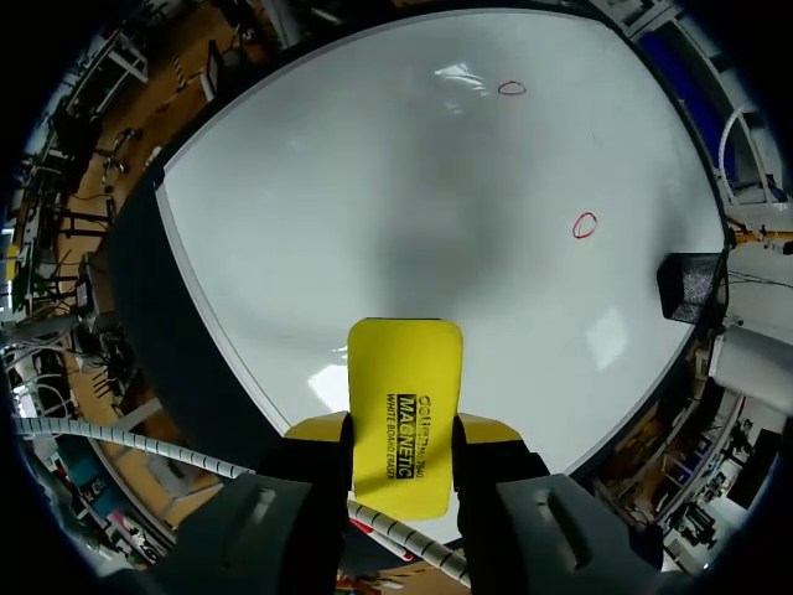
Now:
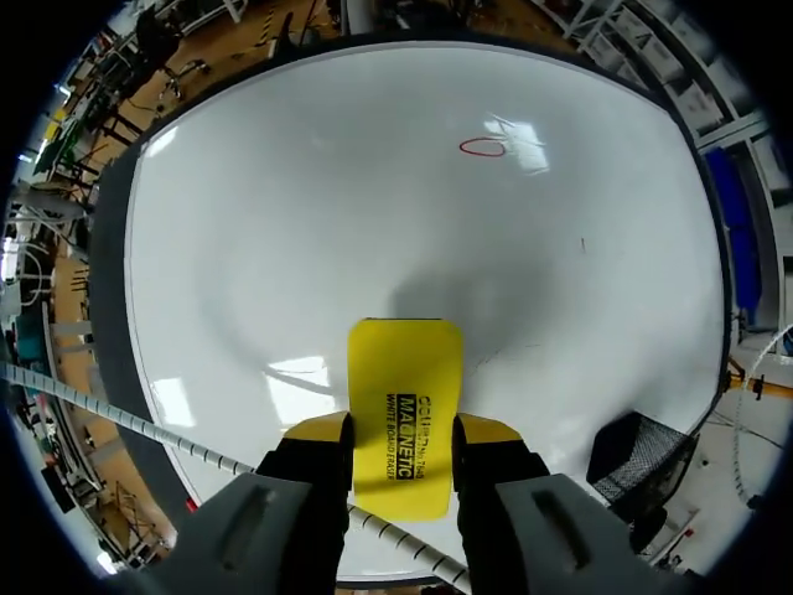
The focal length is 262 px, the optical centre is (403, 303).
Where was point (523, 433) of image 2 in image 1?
[617, 280]
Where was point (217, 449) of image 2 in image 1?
hidden
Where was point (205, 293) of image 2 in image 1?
[335, 261]
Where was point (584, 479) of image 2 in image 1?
[662, 315]
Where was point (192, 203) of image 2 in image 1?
[274, 189]
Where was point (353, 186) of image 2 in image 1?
[445, 131]
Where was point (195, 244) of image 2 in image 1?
[300, 222]
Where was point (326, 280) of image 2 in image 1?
[460, 204]
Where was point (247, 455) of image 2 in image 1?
hidden
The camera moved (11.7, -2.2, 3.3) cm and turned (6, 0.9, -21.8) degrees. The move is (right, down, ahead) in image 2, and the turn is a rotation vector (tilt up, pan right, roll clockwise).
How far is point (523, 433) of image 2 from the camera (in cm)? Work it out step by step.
Match in image 1: (617, 280)
Lens distortion: too large to triangulate
Depth: about 17.8 cm
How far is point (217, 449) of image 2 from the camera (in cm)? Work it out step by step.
Match in image 1: hidden, so can't triangulate
Depth: about 16.9 cm
